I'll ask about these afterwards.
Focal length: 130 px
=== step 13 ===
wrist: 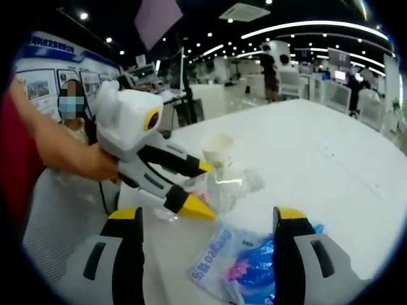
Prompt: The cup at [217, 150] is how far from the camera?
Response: 270 mm.

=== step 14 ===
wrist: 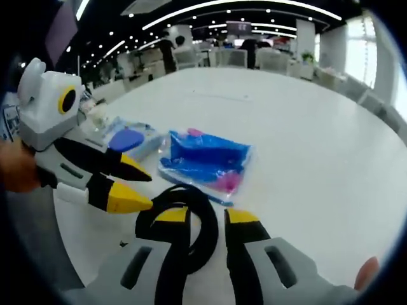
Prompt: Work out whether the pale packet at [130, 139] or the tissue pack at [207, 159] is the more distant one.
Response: The pale packet.

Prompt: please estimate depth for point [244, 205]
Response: 149 mm.

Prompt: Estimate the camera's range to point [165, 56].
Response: 2849 mm.

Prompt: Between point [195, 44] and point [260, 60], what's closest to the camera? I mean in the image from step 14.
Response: Point [260, 60].

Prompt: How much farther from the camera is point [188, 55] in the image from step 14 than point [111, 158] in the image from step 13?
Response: 2136 mm.

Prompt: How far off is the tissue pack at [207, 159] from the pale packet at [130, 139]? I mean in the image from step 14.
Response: 187 mm.

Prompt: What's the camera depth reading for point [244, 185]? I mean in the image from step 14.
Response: 171 mm.

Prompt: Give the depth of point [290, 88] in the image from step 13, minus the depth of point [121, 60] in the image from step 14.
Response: -1821 mm.

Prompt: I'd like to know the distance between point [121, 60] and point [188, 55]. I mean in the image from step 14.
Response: 4099 mm.

